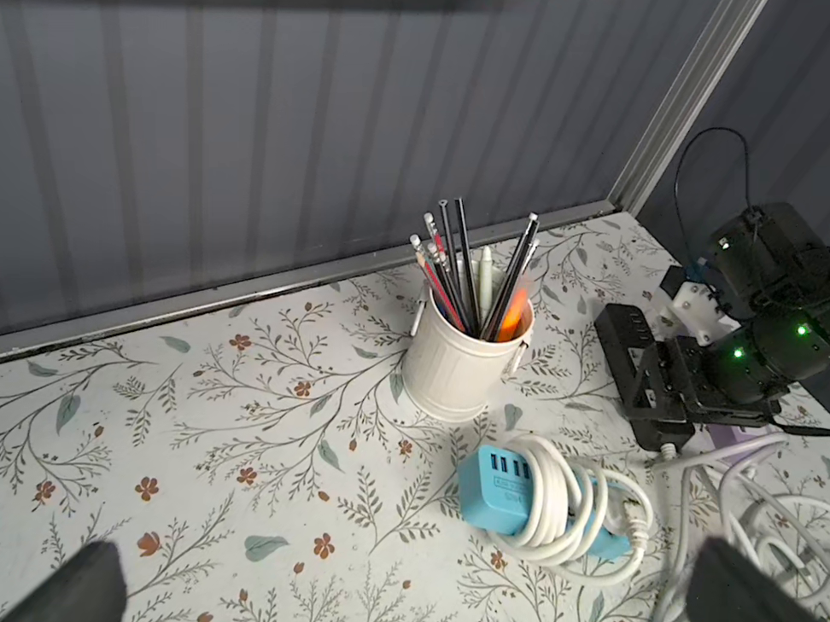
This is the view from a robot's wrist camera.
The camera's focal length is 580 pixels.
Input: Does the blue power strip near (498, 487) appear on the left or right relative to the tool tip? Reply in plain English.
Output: My answer: right.
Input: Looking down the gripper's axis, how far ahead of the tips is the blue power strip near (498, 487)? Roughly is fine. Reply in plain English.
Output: Approximately 25 centimeters.
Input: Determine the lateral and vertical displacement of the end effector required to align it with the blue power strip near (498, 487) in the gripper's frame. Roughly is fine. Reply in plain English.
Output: You'd move 7 centimeters to the right and 27 centimeters down.
